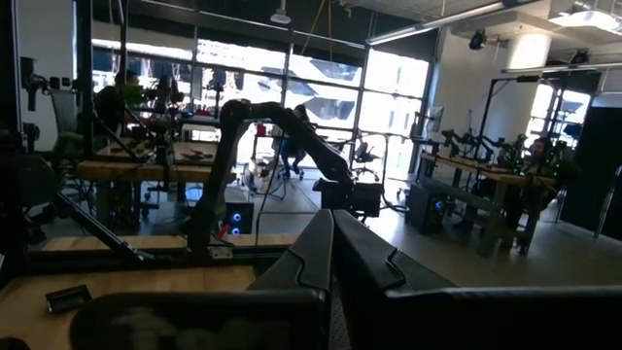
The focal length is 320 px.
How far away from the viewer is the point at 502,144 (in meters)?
3.434

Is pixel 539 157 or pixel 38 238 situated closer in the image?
pixel 38 238

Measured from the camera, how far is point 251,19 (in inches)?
171.52

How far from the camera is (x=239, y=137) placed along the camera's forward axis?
2.376 feet

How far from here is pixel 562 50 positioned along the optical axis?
5103mm

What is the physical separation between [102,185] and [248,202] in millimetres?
1053

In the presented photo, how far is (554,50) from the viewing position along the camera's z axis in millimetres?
5079

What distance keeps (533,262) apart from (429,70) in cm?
321.0

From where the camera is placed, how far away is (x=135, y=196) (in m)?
2.339

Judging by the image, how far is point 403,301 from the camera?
0.175ft

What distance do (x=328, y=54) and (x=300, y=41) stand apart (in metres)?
0.470

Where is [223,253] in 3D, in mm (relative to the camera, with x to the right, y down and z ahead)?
(-223, 208, 818)

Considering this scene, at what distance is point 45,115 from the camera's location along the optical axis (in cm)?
259.3

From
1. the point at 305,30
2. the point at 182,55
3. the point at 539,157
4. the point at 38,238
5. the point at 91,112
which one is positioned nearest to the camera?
the point at 38,238

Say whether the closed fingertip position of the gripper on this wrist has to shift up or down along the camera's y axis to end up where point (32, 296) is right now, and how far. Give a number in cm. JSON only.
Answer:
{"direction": "down", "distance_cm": 21.6}

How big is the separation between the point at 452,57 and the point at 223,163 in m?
5.181

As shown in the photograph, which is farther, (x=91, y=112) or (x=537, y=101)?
(x=537, y=101)

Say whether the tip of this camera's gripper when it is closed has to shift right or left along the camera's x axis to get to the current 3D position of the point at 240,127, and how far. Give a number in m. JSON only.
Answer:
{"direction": "left", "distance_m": 0.165}

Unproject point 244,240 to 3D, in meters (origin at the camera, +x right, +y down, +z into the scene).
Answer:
(-0.188, 0.196, 0.917)

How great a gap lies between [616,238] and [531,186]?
2086mm

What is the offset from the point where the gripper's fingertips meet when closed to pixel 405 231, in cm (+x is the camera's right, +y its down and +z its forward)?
(109.9, 66.2, 353.3)

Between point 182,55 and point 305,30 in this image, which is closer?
point 182,55

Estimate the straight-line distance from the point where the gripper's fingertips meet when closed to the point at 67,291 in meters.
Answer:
0.712

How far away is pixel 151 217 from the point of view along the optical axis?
2.686 m

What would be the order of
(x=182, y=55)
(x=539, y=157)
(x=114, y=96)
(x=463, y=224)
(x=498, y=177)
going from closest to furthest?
(x=114, y=96) < (x=498, y=177) < (x=539, y=157) < (x=463, y=224) < (x=182, y=55)

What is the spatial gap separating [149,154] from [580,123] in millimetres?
5653

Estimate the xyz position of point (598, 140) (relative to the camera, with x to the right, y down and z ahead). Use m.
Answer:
(4.027, -0.448, 4.366)
